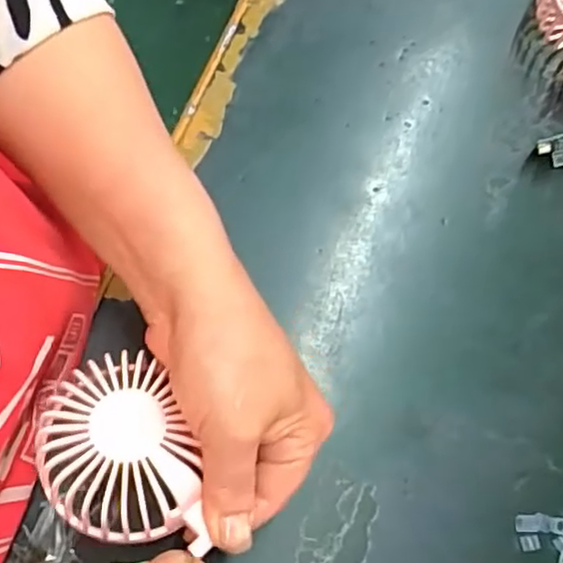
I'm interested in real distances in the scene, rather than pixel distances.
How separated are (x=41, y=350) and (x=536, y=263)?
0.283m

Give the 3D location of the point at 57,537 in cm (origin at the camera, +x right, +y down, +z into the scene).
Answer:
(-11.8, 13.5, 32.7)

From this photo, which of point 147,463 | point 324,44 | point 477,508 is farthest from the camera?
point 324,44

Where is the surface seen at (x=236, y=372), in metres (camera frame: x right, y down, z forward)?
(-0.019, 0.037, 0.261)

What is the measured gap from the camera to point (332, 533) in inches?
13.45

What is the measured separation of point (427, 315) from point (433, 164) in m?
0.096

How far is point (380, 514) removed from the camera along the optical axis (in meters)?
0.347

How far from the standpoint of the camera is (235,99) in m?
0.417

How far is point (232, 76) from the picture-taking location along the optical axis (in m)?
0.420

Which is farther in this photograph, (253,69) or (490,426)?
(253,69)

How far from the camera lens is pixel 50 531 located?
1.075 ft

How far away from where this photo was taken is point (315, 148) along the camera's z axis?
409mm

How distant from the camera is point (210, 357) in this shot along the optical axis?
261 millimetres

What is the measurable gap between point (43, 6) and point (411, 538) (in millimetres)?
312

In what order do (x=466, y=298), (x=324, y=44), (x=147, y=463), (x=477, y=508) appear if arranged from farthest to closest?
(x=324, y=44) > (x=466, y=298) > (x=477, y=508) > (x=147, y=463)

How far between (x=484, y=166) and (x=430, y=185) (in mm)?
35

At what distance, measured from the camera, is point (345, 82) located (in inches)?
16.72

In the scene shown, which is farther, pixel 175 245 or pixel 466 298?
pixel 466 298

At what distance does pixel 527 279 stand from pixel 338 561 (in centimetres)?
19.3

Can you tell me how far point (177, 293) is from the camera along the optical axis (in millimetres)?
277

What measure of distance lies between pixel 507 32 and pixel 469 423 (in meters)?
0.252

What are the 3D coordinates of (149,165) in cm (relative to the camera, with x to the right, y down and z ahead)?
(-5.9, -5.1, 28.8)
